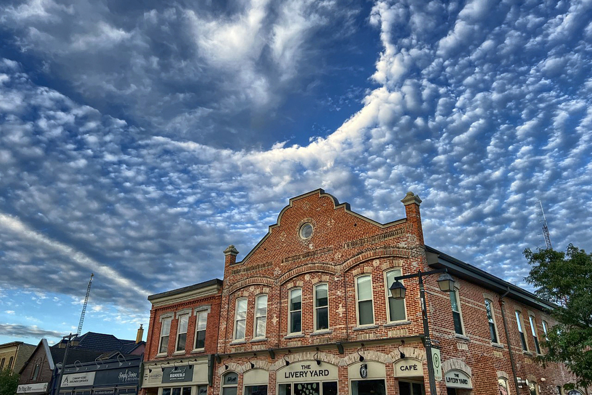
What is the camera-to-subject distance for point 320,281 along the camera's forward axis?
1998 cm

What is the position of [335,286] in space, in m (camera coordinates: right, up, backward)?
(1.71, -3.89, -19.38)

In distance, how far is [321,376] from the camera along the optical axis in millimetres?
18422

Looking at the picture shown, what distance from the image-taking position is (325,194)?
21.4 metres

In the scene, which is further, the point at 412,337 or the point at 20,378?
the point at 20,378

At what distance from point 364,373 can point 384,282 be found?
3588mm

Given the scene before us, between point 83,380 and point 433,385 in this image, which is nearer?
point 433,385

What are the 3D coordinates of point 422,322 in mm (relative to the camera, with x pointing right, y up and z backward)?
(4609, -4566, -16156)

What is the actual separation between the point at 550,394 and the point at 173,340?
20.4 m

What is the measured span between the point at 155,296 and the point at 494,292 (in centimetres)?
1970

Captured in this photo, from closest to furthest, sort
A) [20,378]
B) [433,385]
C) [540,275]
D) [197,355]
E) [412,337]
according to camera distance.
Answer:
[433,385] → [412,337] → [540,275] → [197,355] → [20,378]

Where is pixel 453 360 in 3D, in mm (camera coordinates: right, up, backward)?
(5978, -6155, -16766)

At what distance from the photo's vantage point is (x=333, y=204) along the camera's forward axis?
20.8 meters

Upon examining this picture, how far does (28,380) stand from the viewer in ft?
134

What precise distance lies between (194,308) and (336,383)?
10803 millimetres

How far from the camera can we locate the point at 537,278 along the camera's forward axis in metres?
19.0

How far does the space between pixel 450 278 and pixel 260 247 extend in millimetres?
12486

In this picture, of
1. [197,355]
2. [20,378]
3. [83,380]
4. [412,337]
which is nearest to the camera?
[412,337]

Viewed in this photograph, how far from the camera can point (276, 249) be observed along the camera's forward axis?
889 inches

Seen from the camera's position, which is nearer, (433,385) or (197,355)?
(433,385)

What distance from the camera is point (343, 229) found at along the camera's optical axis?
65.6 ft

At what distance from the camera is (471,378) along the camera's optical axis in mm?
17359

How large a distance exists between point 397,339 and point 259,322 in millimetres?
8001
